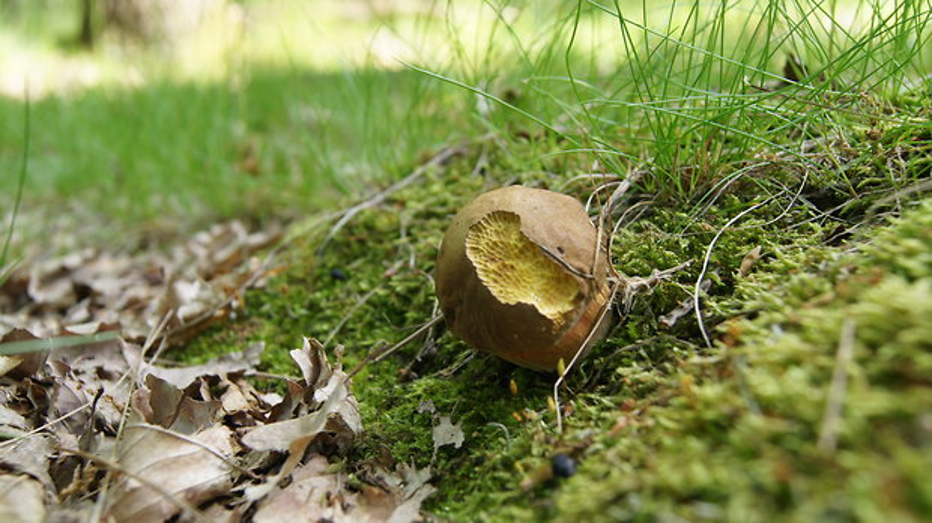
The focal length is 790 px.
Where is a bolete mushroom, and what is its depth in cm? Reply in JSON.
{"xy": [523, 277], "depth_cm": 27.9}
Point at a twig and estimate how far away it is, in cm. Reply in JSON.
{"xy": [579, 355], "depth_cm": 29.0}
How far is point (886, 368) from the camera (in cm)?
20.3
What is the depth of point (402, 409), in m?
0.315
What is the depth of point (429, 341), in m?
0.349
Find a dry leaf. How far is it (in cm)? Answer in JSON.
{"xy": [208, 367], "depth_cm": 36.4}
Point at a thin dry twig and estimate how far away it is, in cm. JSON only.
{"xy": [707, 262], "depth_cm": 29.8}
